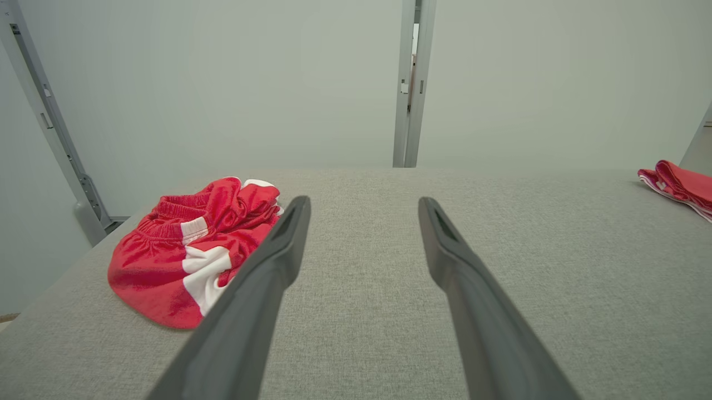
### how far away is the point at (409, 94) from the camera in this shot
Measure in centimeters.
The camera is 77.1 centimeters from the point at (409, 94).

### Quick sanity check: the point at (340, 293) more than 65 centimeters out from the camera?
no

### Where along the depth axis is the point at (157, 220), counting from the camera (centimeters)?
Roughly 29.8 centimeters.

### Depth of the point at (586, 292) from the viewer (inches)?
10.1 inches from the camera.

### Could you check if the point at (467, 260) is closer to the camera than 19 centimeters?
yes

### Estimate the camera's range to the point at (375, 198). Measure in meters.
Close to 0.409 meters.

